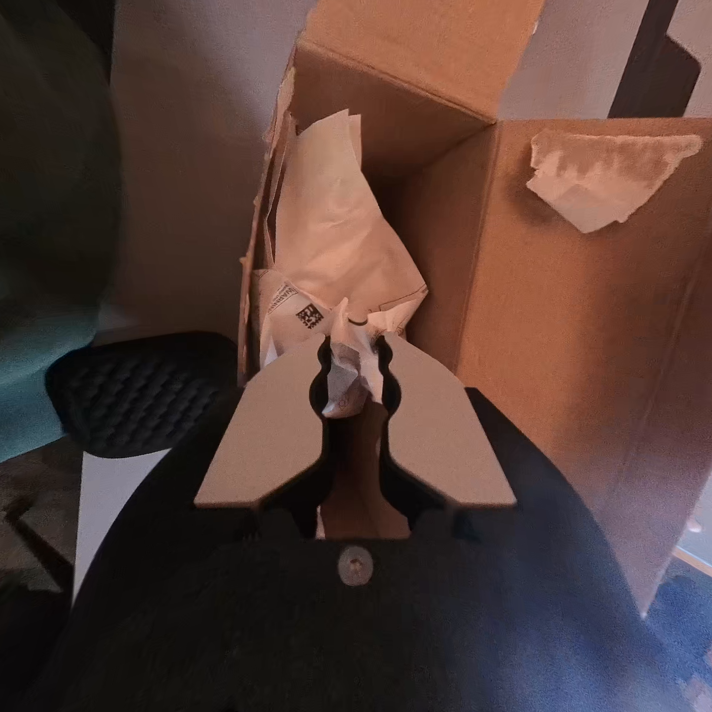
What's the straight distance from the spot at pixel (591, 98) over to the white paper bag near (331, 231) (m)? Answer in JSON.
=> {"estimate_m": 0.507}
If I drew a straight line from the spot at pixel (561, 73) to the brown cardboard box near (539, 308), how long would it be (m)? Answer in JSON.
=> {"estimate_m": 0.465}
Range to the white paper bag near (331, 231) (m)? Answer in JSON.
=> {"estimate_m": 0.129}
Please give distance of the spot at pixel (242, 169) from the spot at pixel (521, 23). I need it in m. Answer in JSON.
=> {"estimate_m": 0.286}
